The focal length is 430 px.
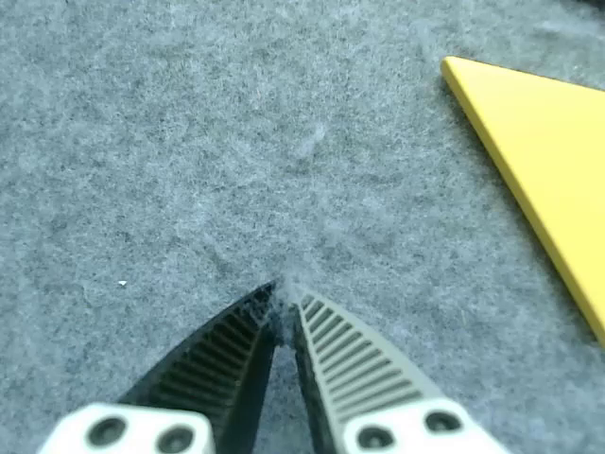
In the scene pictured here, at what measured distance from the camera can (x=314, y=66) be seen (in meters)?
0.14

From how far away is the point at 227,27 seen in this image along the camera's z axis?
15.1cm

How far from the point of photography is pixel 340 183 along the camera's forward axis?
0.14 meters

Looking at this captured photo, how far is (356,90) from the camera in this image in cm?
14.0

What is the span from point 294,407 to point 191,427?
0.07 metres

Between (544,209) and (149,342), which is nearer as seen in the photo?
(544,209)

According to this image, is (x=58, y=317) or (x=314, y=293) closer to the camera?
(x=314, y=293)

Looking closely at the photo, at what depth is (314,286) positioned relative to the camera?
136 mm

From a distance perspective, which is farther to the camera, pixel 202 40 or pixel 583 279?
pixel 202 40

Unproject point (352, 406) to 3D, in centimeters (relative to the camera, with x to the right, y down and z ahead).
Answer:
(0.9, 3.4, 8.2)

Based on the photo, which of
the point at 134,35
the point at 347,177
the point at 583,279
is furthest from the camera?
the point at 134,35

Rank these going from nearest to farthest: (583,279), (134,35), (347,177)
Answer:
(583,279)
(347,177)
(134,35)

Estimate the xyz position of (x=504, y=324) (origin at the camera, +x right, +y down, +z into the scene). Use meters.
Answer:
(0.059, 0.028, 0.125)

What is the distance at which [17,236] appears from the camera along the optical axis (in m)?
0.16

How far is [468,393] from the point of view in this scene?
0.12m

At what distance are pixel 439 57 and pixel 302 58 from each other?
0.145 ft

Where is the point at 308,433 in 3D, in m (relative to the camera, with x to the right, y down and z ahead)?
(0.002, 0.061, 0.129)

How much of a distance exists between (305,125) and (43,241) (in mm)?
106

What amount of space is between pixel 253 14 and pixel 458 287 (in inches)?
4.48

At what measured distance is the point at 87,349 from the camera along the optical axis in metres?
0.15

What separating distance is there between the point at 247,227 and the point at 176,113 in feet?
0.16

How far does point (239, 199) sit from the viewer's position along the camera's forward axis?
14.4 centimetres
